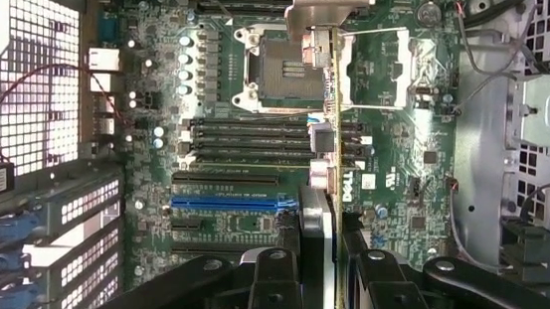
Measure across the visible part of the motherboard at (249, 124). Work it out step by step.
Real span ≈ 28.1 cm
Edges: (124, 123), (453, 127)
Span in pixels = sqrt((453 - 124)^2 + (127 - 123)^2) = 329 px
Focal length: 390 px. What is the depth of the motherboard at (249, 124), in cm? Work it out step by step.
Distance = focal length * real span / span in pixels = 390 * 28.1 / 329 = 33.3 cm
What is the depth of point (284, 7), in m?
0.331
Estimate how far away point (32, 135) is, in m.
0.243
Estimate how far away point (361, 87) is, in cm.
33.4
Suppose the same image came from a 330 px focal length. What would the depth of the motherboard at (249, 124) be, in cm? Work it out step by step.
Distance = focal length * real span / span in pixels = 330 * 28.1 / 329 = 28.2 cm
